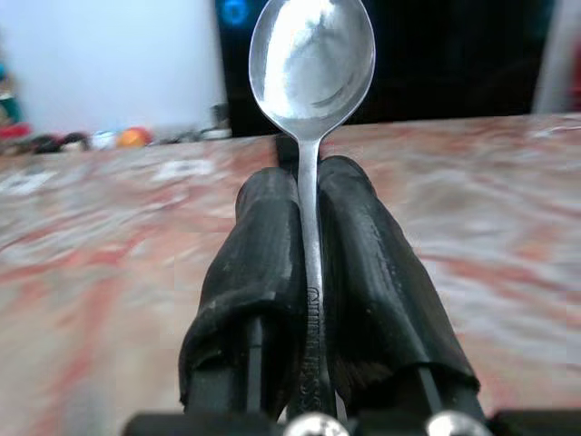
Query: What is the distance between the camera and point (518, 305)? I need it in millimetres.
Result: 267 millimetres
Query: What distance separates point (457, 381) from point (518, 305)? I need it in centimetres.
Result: 24.4 centimetres
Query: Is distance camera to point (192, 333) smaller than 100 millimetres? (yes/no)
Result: yes
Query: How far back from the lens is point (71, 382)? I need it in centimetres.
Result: 23.7 centimetres
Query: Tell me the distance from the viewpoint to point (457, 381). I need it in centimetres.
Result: 6.7 centimetres
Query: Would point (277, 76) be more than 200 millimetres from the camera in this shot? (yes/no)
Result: no
